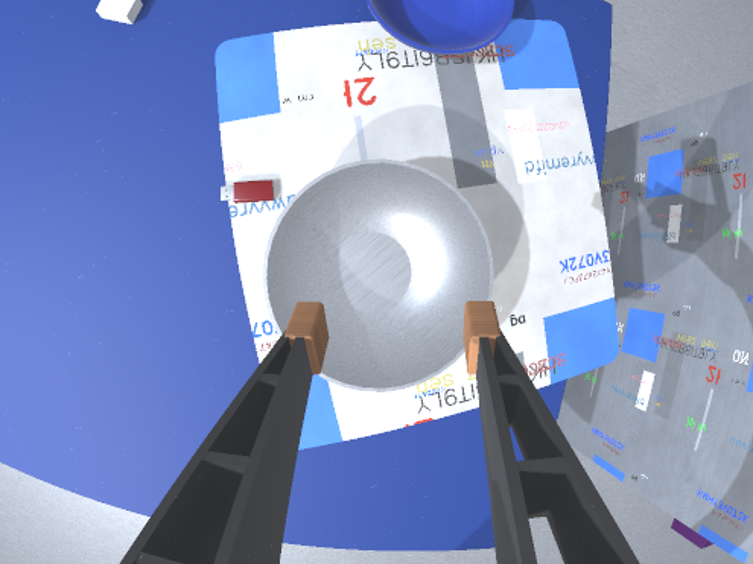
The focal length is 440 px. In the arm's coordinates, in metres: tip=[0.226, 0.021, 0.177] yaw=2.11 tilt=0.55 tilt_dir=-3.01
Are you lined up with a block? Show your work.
Block: pixel (119, 6)
Spot straight below the gripper: (340, 267)
Offset right in the image ≈ -0.227 m
Offset up in the image ≈ 0.248 m
Image right, in the arm's axes = (cos(yaw), sin(yaw)) = (cos(2.11), sin(2.11)) = (-0.513, 0.858)
Image up, in the arm's axes = (-sin(yaw), cos(yaw)) = (-0.858, -0.513)
Move = offset right · image right + offset up · image up = -0.227 · (-0.513, 0.858) + 0.248 · (-0.858, -0.513) = (-0.096, -0.322) m
Target = tip + move = (0.226, 0.021) + (-0.096, -0.322) = (0.130, -0.301) m
Distance to move = √((-0.096)² + (-0.322)²) = 0.336 m
Lined up (within 0.02 m)? 0.336 ≥ 0.02, so no
